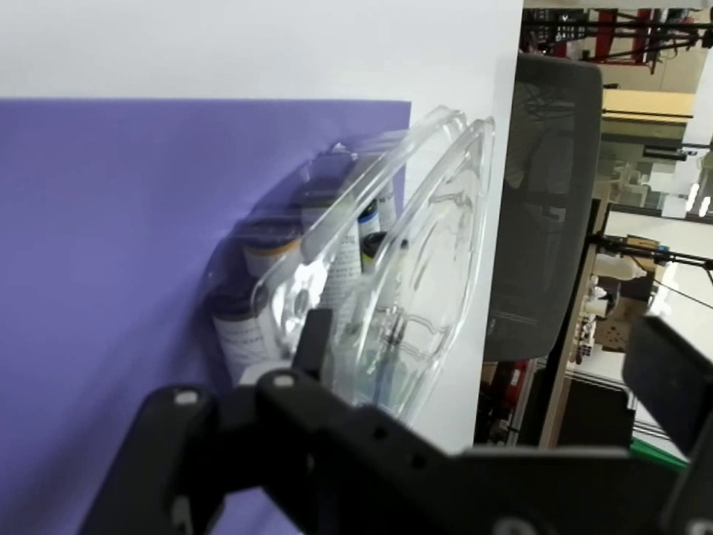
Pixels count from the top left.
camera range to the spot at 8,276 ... 14.8 centimetres
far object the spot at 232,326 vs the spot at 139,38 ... the spot at 232,326
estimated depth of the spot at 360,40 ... 28.7 centimetres
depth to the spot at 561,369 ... 169.6 centimetres
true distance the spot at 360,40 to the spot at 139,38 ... 14.5 centimetres
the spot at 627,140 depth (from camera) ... 485.2 centimetres
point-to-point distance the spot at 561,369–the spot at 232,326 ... 166.5 centimetres
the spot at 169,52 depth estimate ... 18.0 centimetres
